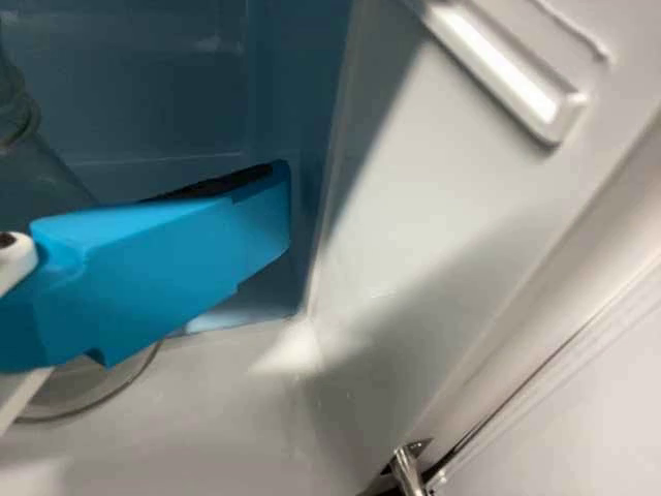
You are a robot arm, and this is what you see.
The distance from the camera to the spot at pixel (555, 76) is 63 mm.
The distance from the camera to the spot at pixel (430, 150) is 93 mm.
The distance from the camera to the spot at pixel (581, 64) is 59 mm.
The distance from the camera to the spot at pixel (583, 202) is 62 mm.
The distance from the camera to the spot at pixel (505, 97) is 70 mm.
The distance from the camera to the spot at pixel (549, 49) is 63 mm.
